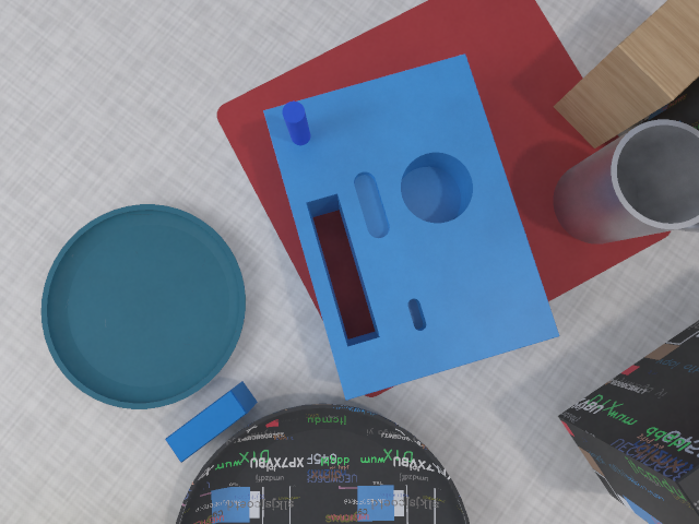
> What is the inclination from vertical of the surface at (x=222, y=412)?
90 deg
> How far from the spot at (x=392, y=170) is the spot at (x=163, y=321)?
210 mm
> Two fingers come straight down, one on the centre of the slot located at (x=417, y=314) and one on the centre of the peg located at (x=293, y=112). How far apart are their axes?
146 mm
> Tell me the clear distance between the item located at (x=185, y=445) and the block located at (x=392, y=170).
69 mm
